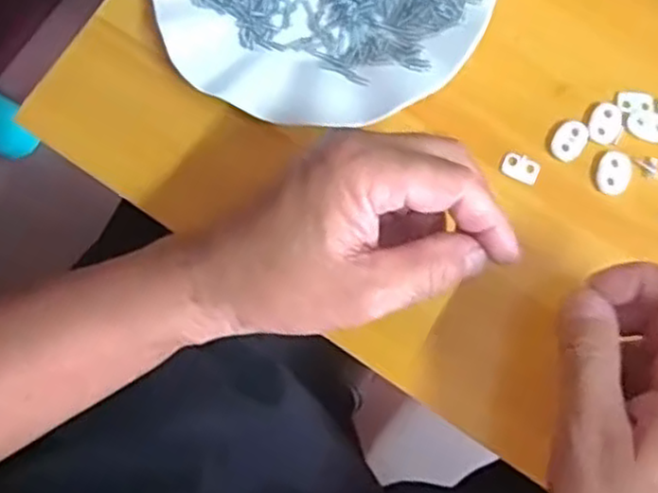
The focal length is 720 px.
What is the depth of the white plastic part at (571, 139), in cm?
38.6
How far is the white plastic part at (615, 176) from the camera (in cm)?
38.1
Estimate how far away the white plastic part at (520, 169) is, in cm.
38.2
